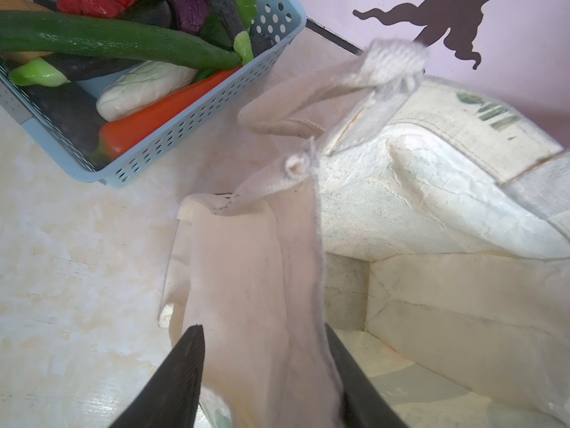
(1) The cucumber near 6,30 is the target. Which way does the blue basket near 279,21 have to move in the image to reach it, right or left?
Solution: left
(2) If the robot picked up the blue basket near 279,21 and set it down at the cucumber, would the object move farther from the camera or closer to the camera?
Solution: closer
